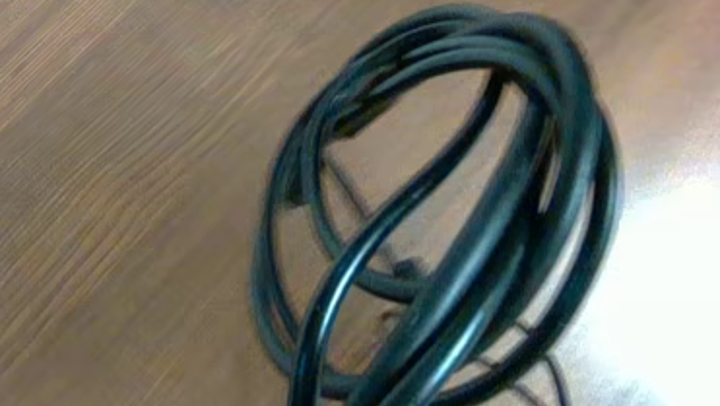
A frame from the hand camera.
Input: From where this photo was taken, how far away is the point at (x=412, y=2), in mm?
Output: Around 438 mm
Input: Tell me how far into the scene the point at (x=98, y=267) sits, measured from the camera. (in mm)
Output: Around 337 mm
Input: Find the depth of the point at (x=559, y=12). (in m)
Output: Around 0.454 m
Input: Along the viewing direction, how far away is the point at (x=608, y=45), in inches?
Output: Around 17.7 in
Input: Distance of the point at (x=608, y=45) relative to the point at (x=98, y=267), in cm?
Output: Around 36.0 cm
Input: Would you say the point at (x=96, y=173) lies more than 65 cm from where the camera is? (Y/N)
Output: N
